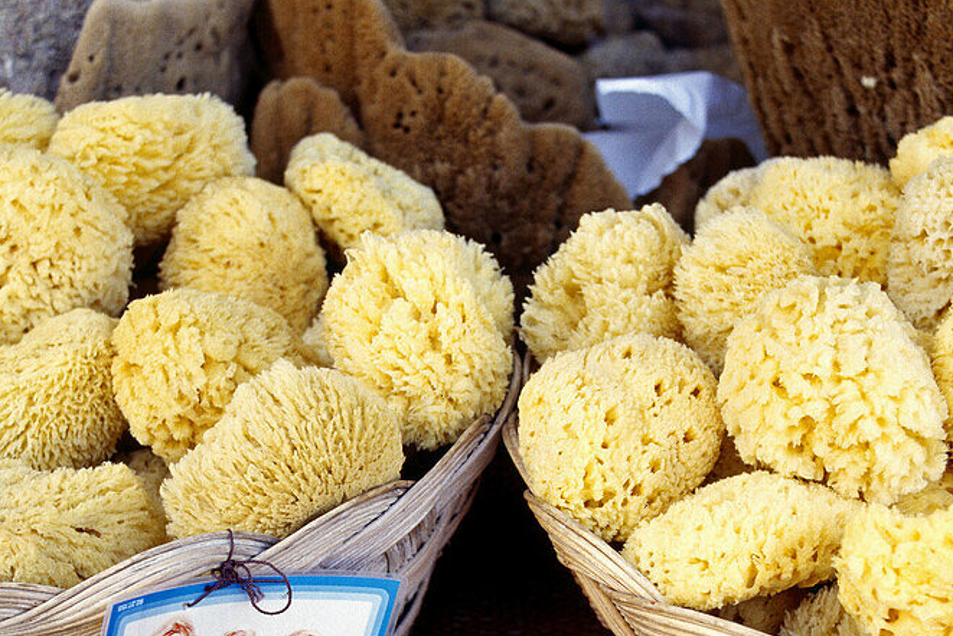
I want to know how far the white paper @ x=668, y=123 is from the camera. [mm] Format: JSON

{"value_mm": 802}

